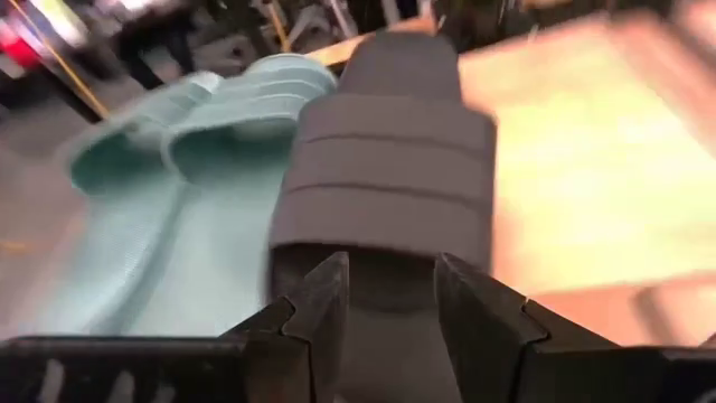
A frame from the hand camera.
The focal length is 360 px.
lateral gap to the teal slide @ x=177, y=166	12.9 cm to the left
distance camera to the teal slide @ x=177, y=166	23.2 cm
